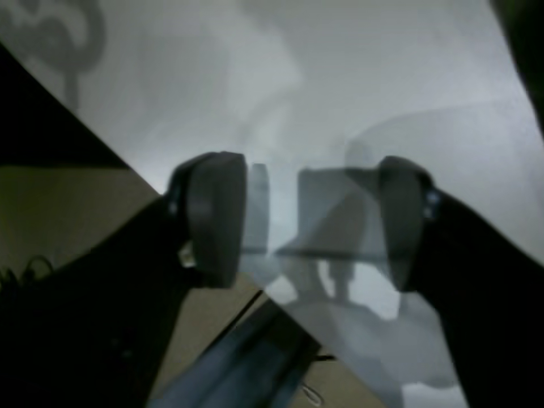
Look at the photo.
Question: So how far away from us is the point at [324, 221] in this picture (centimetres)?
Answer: 13.3 cm

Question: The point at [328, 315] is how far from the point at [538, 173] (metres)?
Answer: 0.099 m

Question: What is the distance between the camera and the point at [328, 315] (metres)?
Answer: 0.140 m

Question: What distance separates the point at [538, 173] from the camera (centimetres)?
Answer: 9.3 cm

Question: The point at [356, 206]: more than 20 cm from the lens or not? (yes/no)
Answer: no

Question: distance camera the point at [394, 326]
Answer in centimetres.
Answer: 12.5 cm

